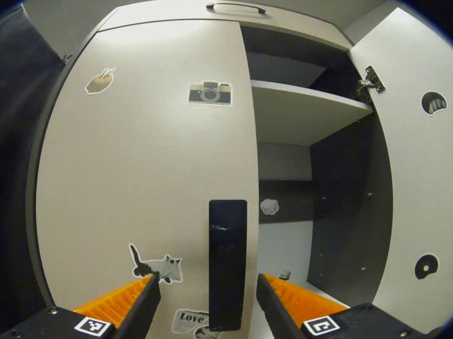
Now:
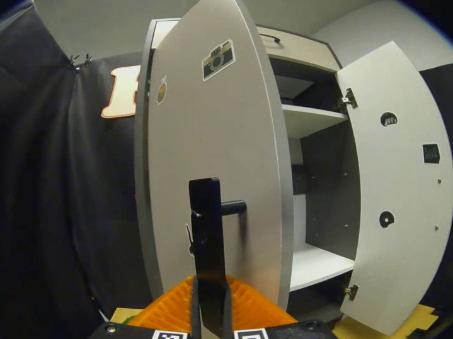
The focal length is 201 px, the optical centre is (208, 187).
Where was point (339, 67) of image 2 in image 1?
[351, 44]
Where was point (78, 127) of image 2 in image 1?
hidden
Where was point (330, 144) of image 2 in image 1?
[346, 151]
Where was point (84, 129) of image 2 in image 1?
hidden
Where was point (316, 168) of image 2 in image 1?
[328, 186]
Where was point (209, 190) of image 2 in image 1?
moved
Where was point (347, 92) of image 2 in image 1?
[367, 73]
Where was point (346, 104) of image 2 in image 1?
[369, 88]
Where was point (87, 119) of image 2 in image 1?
hidden
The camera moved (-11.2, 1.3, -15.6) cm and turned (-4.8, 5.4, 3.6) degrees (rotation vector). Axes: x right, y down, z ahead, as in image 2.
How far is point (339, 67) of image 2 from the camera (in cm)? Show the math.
Match in image 1: (351, 44)
Lens distortion: too large to triangulate
Depth ≈ 38.7 cm
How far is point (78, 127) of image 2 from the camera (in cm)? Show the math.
Match in image 1: hidden, so can't triangulate
Depth ≈ 68.5 cm
